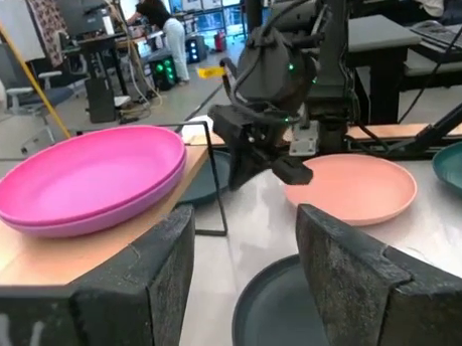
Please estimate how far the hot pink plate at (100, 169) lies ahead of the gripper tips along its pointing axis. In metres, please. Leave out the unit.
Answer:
0.251
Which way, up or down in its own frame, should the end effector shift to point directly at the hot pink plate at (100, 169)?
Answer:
down
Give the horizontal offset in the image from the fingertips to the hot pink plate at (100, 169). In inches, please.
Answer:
left 5.7
